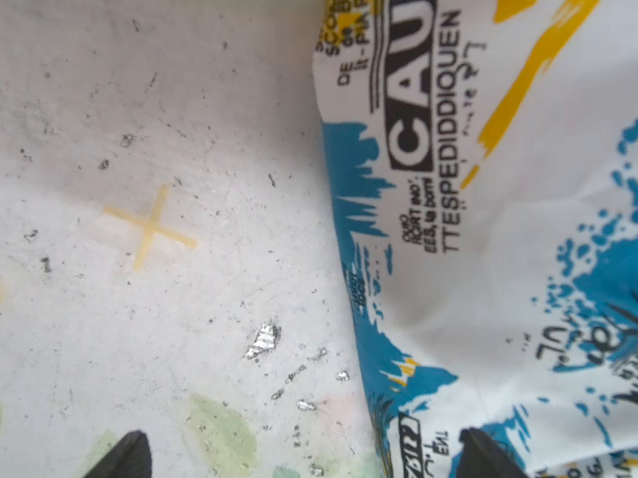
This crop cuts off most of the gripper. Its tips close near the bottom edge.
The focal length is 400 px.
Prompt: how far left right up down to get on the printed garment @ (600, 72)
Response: I'd say 2.3 in right and 3.1 in up.

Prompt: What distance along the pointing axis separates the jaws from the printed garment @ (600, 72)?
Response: The printed garment @ (600, 72): 0.8 in.

